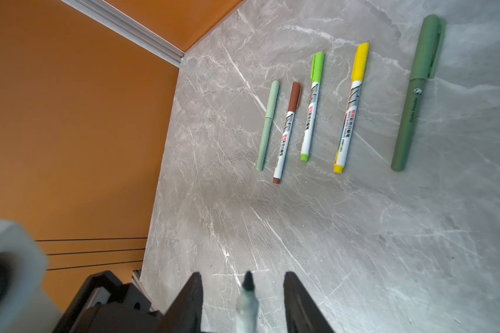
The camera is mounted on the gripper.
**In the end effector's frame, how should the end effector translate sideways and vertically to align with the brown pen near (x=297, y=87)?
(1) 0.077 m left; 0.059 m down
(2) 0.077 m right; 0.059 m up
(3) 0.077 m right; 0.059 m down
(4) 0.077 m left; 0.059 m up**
2

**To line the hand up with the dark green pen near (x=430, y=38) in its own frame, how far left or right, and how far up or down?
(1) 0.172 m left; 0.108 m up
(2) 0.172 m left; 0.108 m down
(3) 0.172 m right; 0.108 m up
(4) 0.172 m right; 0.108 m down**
3

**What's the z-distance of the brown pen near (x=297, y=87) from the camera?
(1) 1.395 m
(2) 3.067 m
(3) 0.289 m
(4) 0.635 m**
3

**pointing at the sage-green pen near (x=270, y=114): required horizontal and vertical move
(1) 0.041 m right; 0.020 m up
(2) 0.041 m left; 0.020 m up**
1

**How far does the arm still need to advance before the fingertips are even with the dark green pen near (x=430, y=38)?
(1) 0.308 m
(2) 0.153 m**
2

